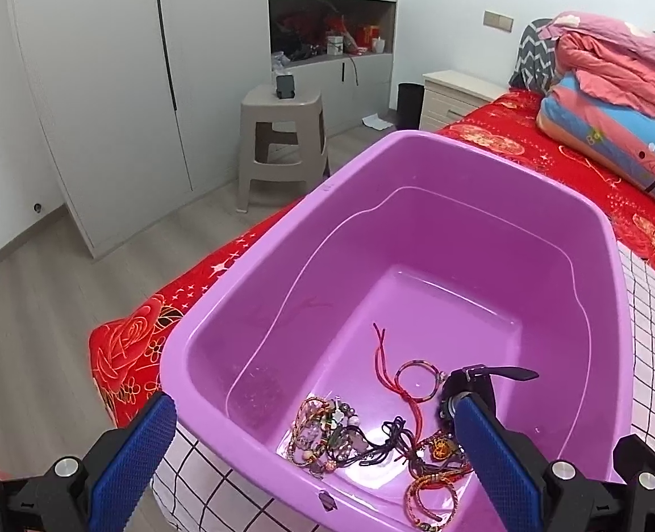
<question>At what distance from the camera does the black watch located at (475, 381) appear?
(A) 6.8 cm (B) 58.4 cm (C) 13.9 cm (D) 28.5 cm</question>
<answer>D</answer>
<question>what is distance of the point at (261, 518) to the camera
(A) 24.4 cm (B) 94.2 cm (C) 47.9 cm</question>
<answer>A</answer>
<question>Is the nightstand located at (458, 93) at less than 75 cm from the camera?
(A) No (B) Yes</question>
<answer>A</answer>
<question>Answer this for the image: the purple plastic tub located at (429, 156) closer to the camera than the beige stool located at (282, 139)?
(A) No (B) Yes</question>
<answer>B</answer>
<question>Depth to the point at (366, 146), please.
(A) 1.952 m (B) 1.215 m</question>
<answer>A</answer>
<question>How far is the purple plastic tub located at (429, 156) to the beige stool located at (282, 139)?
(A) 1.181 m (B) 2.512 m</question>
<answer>A</answer>
